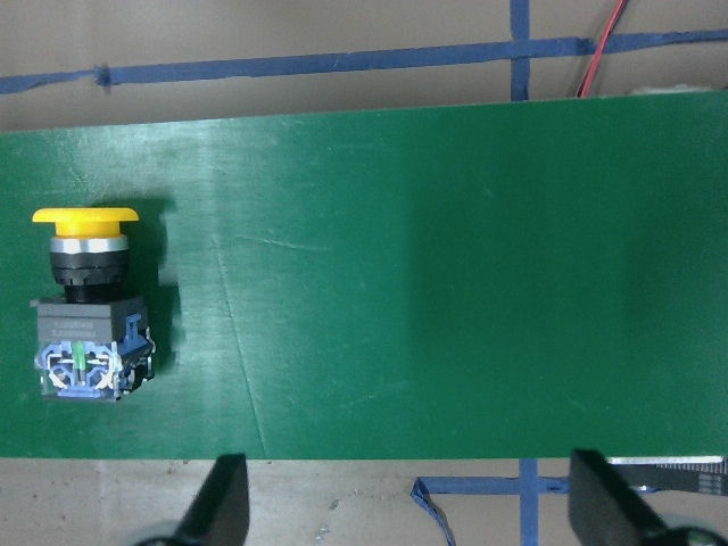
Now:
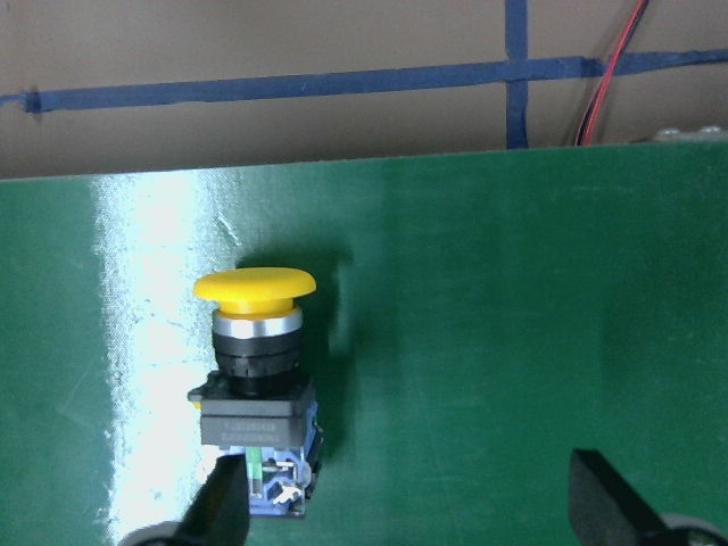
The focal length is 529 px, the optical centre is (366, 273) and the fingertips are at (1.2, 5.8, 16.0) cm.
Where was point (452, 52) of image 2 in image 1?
[463, 34]
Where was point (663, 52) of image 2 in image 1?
[648, 33]
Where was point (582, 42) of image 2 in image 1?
[577, 25]
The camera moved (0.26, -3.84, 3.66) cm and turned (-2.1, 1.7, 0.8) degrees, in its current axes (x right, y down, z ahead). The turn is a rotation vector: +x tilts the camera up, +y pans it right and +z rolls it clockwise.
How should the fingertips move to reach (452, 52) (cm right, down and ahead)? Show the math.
Match in image 1: (463, 34)
Lens distortion: small
Without the rotation = (463, 34) rotated by (2.1, -1.7, -0.8) degrees = (445, 10)
Disparity in y = 10 - 52 = -42 px
Pixels from centre = 10 - 273 = -263 px
Depth = (focal length · move down - pixels from centre · move ahead) / disparity = (529 · (-3.84) - (-263) · 3.66) / (-42) = (-2031.36 - (-962.58)) / (-42) = -1068.78 / (-42) = 25.4 cm
Right of the camera = (x - centre x) · depth / focal length = (452 - 366) · 25.4 / 529 = 4.1 cm
Down from the camera = (y - centre y) · depth / focal length = (52 - 273) · 25.4 / 529 = -10.6 cm
From the fingertips = (right, down, depth) - fingertips = (4.1, -10.6, 25.4) - (1.2, 5.8, 16.0) = (2.9, -16.4, 9.4) cm
Would the fingertips close on that exact spot? no
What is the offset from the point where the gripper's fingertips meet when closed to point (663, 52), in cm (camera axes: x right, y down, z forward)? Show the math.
Match in image 1: (648, 33)
Lens distortion: small
Without the rotation = (648, 33) rotated by (2.1, -1.7, -0.8) degrees = (629, 9)
Disparity in y = 9 - 52 = -43 px
Pixels from centre = 9 - 273 = -264 px
Depth = (focal length · move down - pixels from centre · move ahead) / disparity = (529 · (-3.84) - (-264) · 3.66) / (-43) = (-2031.36 - (-966.24)) / (-43) = -1065.12 / (-43) = 24.8 cm
Right of the camera = (x - centre x) · depth / focal length = (663 - 366) · 24.8 / 529 = 13.9 cm
Down from the camera = (y - centre y) · depth / focal length = (52 - 273) · 24.8 / 529 = -10.4 cm
From the fingertips = (right, down, depth) - fingertips = (13.9, -10.4, 24.8) - (1.2, 5.8, 16.0) = (12.7, -16.2, 8.8) cm
Would the fingertips close on that exact spot? no
